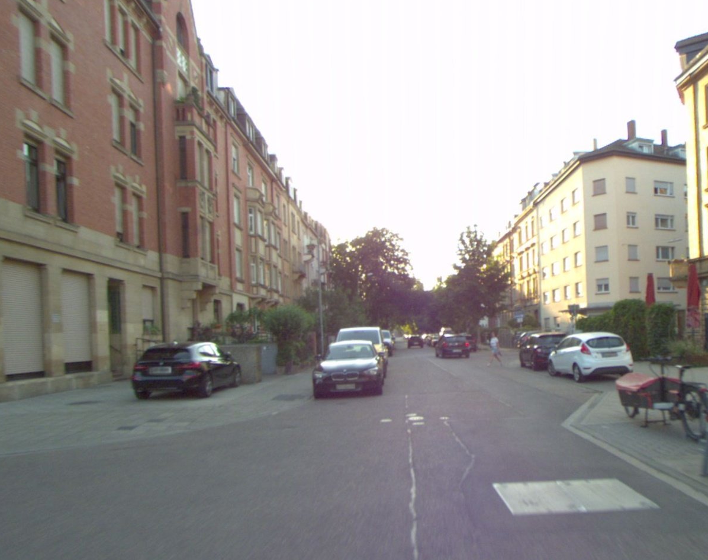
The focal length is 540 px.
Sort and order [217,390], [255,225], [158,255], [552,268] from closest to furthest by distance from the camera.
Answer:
[217,390], [158,255], [255,225], [552,268]

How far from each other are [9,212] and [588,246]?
41.8 metres

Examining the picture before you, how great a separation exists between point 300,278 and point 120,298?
36.9 meters

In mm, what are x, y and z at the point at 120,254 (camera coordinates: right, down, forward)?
(-8412, -810, 21661)

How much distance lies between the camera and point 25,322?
1648 centimetres

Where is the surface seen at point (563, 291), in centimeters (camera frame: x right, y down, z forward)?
(2137, 112, 5187)

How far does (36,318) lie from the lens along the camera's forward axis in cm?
1696

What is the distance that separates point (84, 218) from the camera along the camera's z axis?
64.1 feet

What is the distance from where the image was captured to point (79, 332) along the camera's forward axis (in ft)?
62.2

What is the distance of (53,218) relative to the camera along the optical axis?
17.9m

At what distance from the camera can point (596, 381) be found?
15.5 meters

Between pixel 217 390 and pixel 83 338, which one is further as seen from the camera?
pixel 83 338

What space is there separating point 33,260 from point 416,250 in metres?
52.3

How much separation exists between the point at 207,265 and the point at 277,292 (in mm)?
17937

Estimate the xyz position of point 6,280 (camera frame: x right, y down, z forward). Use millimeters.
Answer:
(-9091, 131, 15970)

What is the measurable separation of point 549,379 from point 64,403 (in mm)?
14246

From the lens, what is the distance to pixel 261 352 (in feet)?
62.0

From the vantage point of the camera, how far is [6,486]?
23.1 ft

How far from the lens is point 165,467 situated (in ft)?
24.5

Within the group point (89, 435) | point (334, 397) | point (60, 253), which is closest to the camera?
point (89, 435)

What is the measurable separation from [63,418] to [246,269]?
1016 inches

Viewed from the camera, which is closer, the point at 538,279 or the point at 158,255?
the point at 158,255

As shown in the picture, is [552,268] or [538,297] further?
[538,297]
